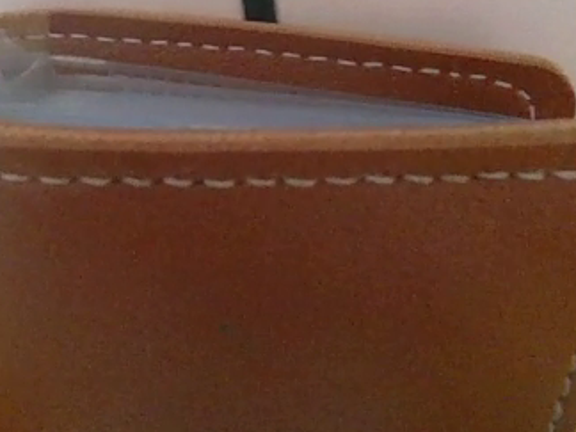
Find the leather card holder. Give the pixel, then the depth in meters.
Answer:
[255, 319], 0.056 meters

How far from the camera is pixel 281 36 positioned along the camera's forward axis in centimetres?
7.5

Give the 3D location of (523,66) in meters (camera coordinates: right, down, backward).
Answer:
(0.025, -0.016, -0.078)

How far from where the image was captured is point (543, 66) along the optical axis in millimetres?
78

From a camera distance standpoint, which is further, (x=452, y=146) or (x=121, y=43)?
(x=121, y=43)

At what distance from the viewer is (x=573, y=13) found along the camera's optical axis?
0.254ft

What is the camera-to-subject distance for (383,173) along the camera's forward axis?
51 millimetres

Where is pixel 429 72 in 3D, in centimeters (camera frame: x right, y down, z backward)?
(1.5, -1.6, -7.8)

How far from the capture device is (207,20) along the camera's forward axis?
0.075 meters

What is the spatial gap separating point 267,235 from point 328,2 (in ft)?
0.121

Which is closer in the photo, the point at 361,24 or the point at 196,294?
the point at 196,294

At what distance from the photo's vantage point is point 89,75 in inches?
3.02

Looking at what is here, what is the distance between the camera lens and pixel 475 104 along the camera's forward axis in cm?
8.0

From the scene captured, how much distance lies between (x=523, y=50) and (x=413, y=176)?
1.47 inches

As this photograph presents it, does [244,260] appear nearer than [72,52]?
Yes

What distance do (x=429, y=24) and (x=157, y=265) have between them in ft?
0.147

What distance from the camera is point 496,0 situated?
7.7 cm

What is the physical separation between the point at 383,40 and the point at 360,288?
0.033m
